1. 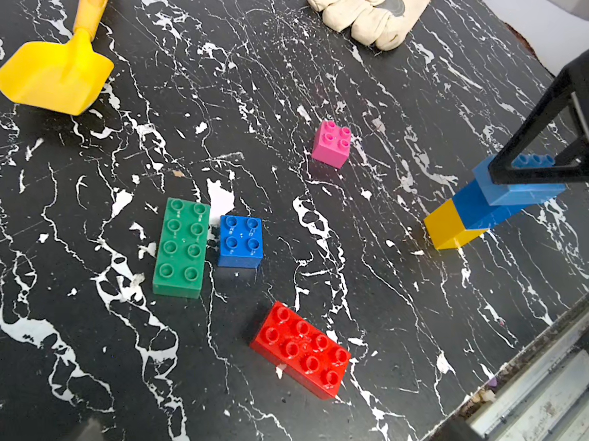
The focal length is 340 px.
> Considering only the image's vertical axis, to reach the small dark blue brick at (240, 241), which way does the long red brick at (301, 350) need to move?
up
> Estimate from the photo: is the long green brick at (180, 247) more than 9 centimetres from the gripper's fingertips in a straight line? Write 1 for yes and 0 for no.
1
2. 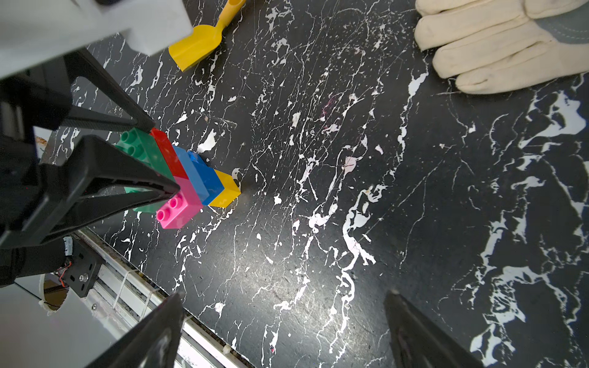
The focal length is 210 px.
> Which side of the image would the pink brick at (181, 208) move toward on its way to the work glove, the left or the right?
right
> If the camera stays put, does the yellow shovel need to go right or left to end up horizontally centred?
right
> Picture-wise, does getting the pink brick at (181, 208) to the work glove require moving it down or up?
up
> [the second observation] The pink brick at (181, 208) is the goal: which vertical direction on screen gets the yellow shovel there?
down
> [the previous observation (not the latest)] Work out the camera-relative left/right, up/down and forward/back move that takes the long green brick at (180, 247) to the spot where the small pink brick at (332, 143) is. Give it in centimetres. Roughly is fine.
12 to the right, 9 up and 9 forward
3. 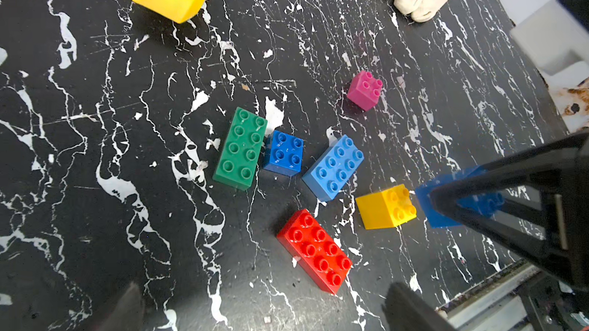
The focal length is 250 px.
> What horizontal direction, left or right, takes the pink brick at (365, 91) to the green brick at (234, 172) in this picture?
left
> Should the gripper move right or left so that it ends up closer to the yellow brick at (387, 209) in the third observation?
right
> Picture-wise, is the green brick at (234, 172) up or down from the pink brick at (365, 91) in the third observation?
down
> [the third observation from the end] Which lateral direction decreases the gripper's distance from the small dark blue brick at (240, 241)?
left
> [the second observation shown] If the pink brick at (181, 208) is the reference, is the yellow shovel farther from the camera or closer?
farther
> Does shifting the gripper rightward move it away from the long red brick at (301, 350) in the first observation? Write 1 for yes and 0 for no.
0
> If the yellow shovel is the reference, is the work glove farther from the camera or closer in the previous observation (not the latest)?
closer
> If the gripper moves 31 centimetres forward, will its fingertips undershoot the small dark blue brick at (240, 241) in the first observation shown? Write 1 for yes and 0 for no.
0
